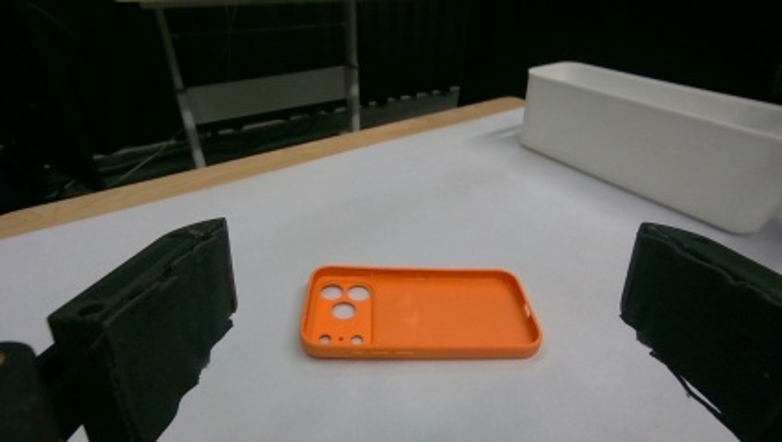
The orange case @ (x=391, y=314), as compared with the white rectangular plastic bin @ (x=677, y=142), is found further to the left in the image.
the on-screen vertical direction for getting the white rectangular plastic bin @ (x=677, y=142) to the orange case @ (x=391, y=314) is down
